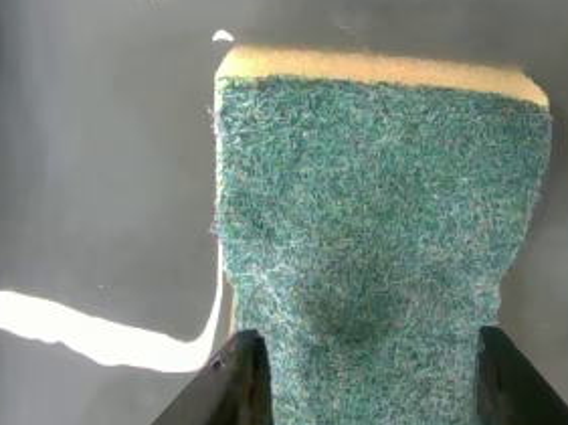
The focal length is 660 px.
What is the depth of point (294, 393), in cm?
11.2
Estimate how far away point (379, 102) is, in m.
0.100
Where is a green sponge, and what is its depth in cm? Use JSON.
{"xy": [383, 150], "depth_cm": 10.1}
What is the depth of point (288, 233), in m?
0.106
